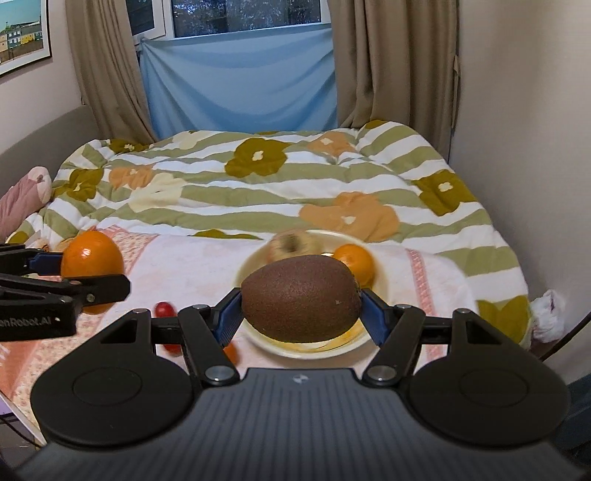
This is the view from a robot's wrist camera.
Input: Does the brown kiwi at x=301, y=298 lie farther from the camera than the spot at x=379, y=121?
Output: Nope
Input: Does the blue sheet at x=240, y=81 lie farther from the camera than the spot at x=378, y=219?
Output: Yep
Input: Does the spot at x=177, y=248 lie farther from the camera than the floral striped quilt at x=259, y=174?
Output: Nope
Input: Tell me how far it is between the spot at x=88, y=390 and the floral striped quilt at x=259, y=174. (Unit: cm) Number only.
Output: 94
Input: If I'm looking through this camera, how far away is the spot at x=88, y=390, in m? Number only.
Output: 0.04
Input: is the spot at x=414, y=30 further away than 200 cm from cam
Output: Nope
